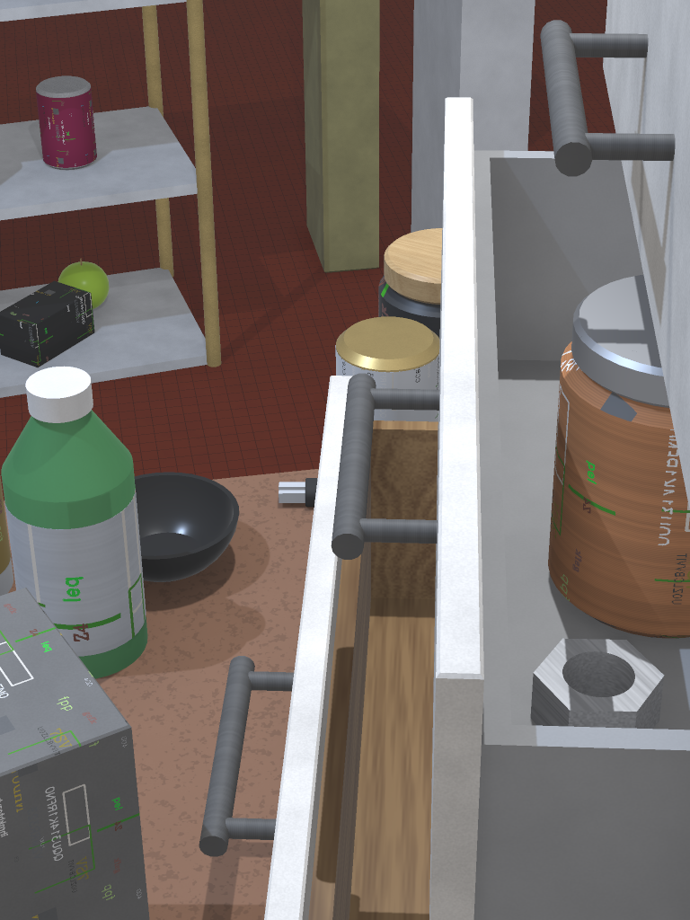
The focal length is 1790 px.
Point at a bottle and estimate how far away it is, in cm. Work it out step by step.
Location: (76, 522)
Edges: (8, 530), (137, 515)
Size in pixels = sqrt((137 - 8)^2 + (530 - 515)^2) = 130 px
Actual size: about 6.1 cm
Distance = focal length * actual size / size in pixels = 1790 * 6.1 / 130 = 84.0 cm
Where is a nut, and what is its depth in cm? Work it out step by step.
Location: (597, 679)
Edges: (532, 681), (662, 685)
Size in pixels = sqrt((662 - 532)^2 + (685 - 681)^2) = 130 px
Actual size: about 4.3 cm
Distance = focal length * actual size / size in pixels = 1790 * 4.3 / 130 = 59.2 cm
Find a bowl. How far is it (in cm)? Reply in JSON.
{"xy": [182, 524], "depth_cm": 98.5}
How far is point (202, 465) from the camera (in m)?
2.33
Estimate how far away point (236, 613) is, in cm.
92.8
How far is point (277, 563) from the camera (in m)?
0.96
